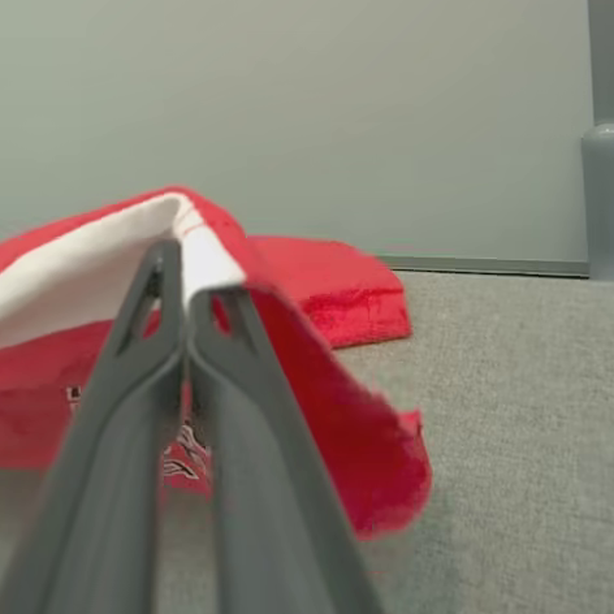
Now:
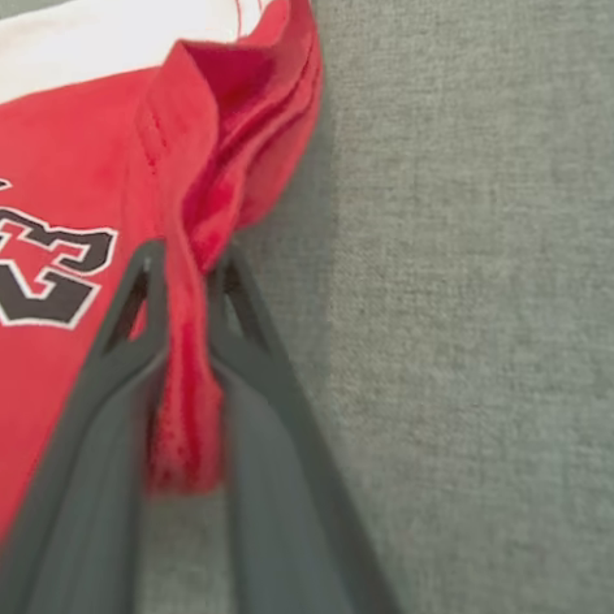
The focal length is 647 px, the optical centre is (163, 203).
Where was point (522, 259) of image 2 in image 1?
out of view
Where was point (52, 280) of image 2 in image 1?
out of view
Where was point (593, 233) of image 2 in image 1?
out of view
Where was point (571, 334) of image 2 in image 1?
out of view
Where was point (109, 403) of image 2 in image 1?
on the gripper
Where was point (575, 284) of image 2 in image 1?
out of view
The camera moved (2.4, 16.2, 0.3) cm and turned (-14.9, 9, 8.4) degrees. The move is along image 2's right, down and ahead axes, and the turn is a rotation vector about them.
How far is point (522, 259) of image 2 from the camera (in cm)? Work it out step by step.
Same point in image 1: out of view, so can't triangulate
Estimated depth ≈ 12.7 cm
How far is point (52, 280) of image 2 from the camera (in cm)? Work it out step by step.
Same point in image 1: out of view, so can't triangulate
Estimated depth ≈ 13.5 cm
